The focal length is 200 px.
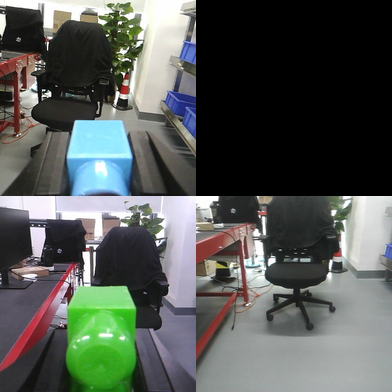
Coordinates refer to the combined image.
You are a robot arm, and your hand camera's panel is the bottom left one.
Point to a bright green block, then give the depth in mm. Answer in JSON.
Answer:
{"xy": [102, 308], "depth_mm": 89}

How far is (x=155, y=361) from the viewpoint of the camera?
0.082 meters

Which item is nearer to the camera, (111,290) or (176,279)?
(111,290)

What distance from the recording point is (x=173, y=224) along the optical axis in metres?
2.709

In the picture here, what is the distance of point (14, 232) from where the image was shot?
4.063 feet

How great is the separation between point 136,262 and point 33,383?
1918mm

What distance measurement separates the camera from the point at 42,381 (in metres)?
0.080

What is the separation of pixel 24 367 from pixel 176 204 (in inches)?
119.00

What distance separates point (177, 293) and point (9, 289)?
2105mm

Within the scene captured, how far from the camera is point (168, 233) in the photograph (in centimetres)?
286.0

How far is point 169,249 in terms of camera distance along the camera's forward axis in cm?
283.4

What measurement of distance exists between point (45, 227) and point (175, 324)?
178.3cm

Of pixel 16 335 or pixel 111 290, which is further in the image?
pixel 16 335

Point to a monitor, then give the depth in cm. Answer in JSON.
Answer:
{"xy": [11, 241], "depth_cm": 118.5}

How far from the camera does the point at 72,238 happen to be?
6.672 feet

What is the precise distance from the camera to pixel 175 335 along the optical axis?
7.008 ft

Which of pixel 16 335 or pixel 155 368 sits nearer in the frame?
pixel 155 368

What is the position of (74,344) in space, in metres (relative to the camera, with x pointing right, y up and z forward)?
(-0.009, -0.019, 0.079)

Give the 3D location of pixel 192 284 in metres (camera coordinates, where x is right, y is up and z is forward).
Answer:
(1.200, 0.118, 2.573)
